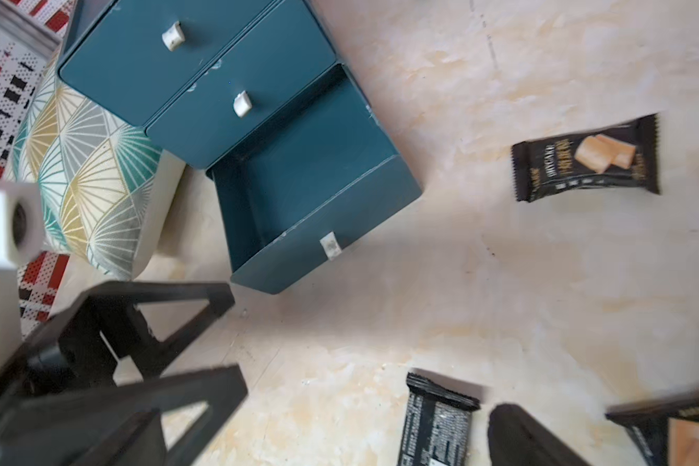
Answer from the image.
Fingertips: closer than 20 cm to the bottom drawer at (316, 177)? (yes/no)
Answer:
no
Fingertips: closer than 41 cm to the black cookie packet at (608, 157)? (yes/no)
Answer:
yes
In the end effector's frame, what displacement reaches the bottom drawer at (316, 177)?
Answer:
0.8 cm to the left, then 3.3 cm down, then 31.8 cm forward
